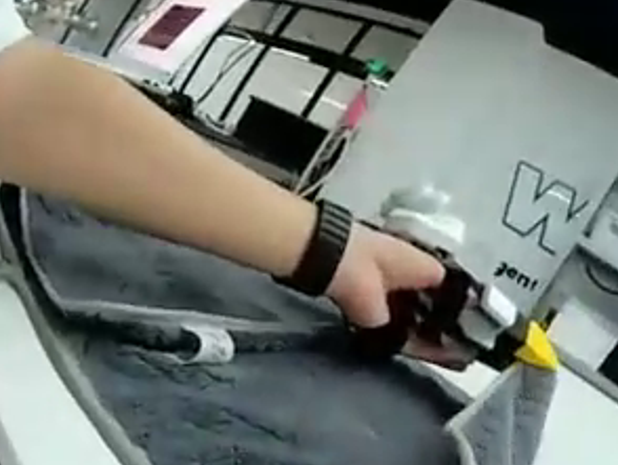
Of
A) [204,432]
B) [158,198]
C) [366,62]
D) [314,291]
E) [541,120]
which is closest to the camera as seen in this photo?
[204,432]

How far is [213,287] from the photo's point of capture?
32.4cm

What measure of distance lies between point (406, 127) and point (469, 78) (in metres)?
0.565

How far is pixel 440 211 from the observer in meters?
0.355

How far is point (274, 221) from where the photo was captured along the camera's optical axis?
260mm

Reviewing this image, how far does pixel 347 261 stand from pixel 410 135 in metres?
2.867

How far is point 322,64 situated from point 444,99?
1.592 metres

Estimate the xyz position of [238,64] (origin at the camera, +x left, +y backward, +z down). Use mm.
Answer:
(858, -4597, -1851)

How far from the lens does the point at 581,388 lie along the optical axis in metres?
0.800

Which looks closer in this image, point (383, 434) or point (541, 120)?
point (383, 434)

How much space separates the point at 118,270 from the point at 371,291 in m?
0.169

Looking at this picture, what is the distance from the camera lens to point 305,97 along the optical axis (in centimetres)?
410.8

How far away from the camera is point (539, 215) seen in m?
2.575

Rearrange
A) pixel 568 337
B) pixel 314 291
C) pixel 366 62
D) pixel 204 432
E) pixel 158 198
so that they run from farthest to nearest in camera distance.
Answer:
pixel 366 62
pixel 568 337
pixel 314 291
pixel 158 198
pixel 204 432

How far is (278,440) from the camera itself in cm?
19.1

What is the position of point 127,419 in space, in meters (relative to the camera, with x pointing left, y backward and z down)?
(0.079, -0.159, 0.068)

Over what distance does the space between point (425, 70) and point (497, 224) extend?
1245 mm

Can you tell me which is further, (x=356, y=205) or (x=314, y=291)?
(x=356, y=205)

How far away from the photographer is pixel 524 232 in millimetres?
2604

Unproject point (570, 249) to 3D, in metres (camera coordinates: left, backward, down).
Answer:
(-1.275, -1.923, 0.035)

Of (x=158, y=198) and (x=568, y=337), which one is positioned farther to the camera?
(x=568, y=337)

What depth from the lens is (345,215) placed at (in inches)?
11.18

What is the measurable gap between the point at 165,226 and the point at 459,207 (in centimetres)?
279.2
